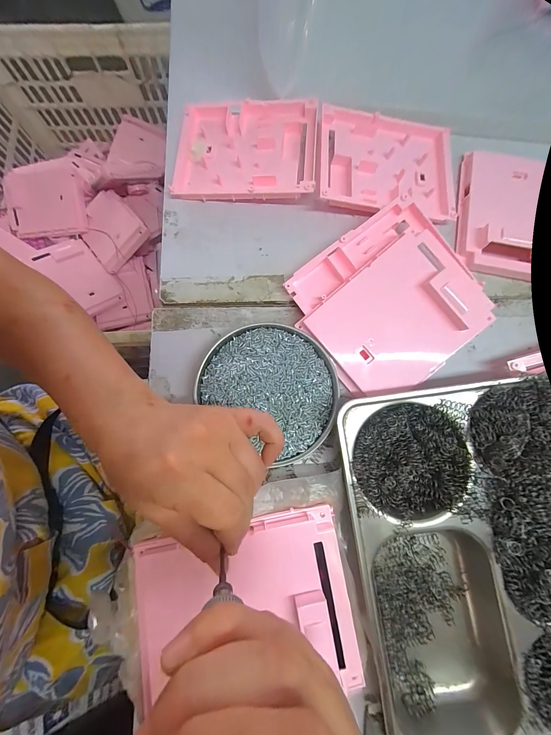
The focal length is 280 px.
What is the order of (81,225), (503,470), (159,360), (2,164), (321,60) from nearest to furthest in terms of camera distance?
(503,470) → (159,360) → (81,225) → (321,60) → (2,164)

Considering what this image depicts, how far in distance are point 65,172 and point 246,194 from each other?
569mm

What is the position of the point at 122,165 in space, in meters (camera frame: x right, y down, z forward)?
(-0.377, -0.497, 0.700)

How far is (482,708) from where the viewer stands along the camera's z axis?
0.232 metres

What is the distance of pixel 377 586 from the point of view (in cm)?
25.5

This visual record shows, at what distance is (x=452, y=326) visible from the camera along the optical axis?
0.879ft

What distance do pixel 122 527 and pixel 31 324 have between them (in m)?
0.235

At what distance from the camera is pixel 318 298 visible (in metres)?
0.303

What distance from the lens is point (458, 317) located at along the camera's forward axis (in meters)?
0.261

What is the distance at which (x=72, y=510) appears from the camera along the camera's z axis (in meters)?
0.300

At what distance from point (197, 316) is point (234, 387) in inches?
3.63

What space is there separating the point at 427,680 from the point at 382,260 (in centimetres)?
38.1

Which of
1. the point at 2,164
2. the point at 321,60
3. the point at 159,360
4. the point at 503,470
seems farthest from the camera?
the point at 2,164

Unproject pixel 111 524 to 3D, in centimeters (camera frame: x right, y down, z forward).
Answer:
(-17.9, 17.1, 31.0)

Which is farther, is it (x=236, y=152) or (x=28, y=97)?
(x=28, y=97)

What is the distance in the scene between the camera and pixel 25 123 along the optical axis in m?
0.873

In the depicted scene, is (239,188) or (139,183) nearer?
(239,188)

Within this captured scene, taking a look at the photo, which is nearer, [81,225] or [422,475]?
[422,475]

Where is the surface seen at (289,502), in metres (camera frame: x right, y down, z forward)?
(0.012, 0.117, 0.247)

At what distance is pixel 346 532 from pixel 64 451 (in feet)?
1.024

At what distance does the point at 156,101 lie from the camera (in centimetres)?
84.1

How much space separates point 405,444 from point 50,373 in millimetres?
285

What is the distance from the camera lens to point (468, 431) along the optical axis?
0.239 meters
